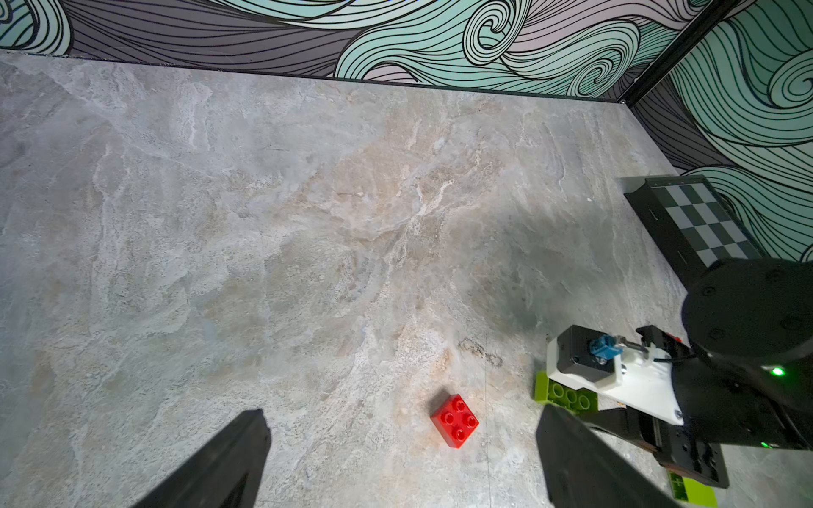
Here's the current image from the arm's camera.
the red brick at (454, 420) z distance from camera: 11 inches
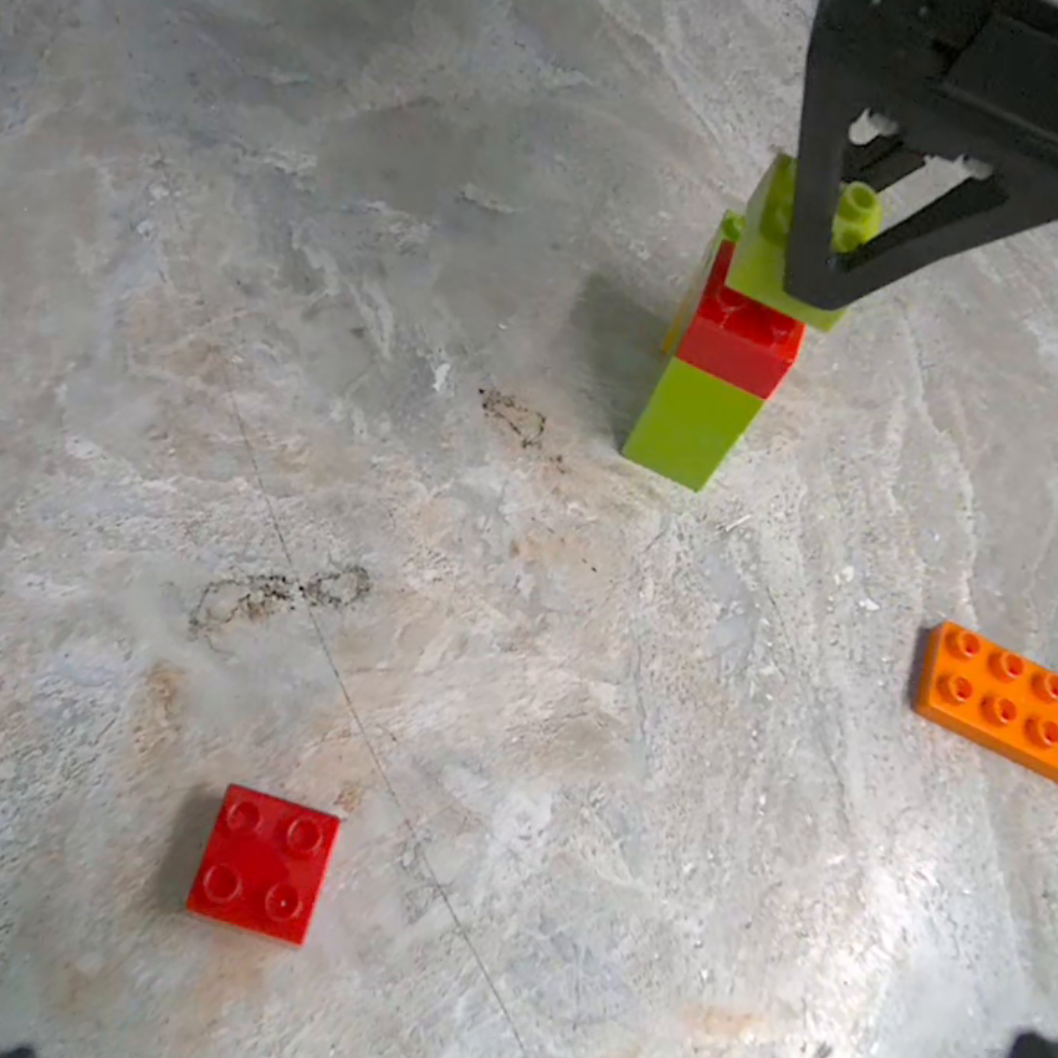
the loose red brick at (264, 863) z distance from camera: 10 inches
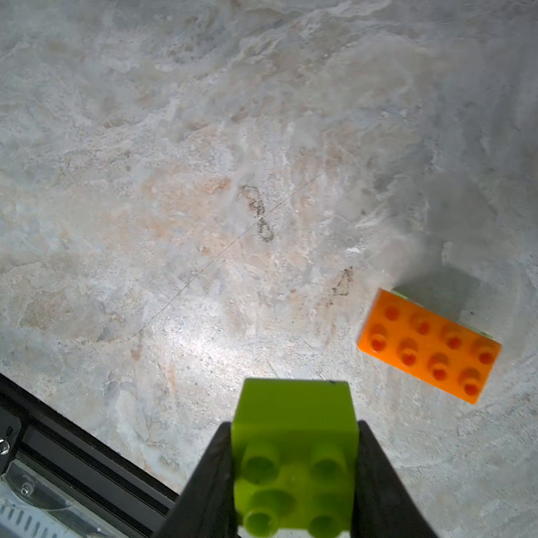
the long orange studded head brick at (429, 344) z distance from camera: 6 inches
